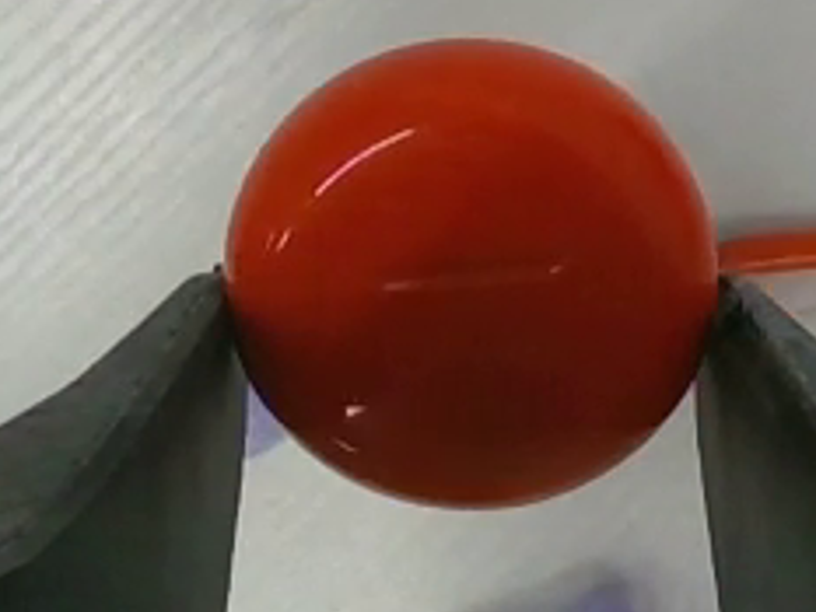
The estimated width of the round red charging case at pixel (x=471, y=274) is 0.047 metres.
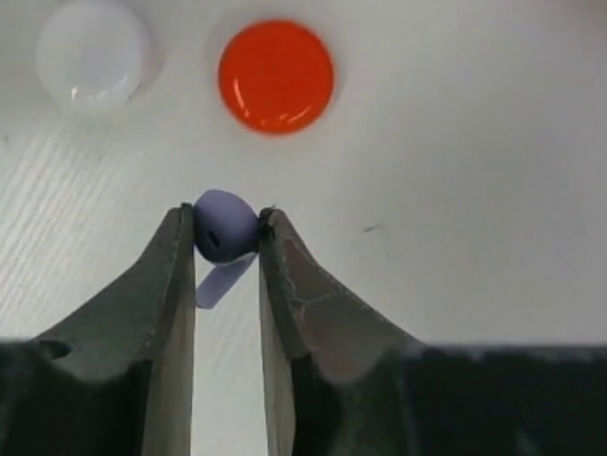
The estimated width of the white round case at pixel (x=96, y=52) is 0.050 metres.
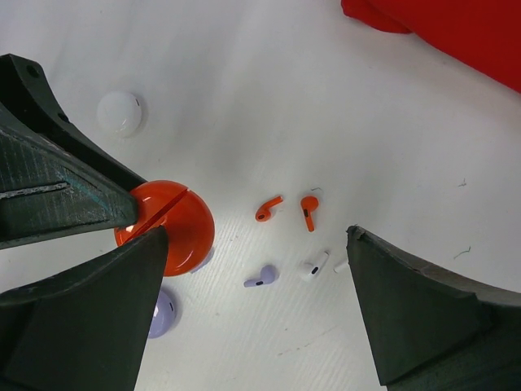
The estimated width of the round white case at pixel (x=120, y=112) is 0.050 metres.
